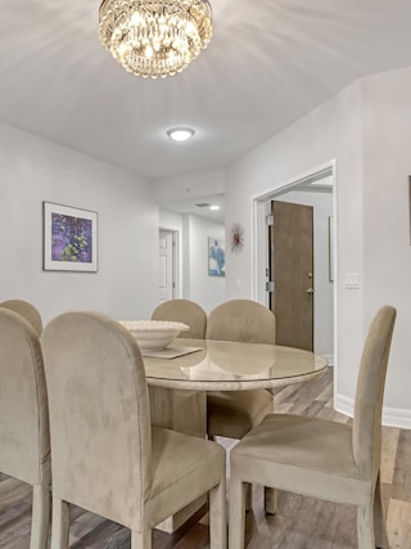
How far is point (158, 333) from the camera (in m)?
1.870
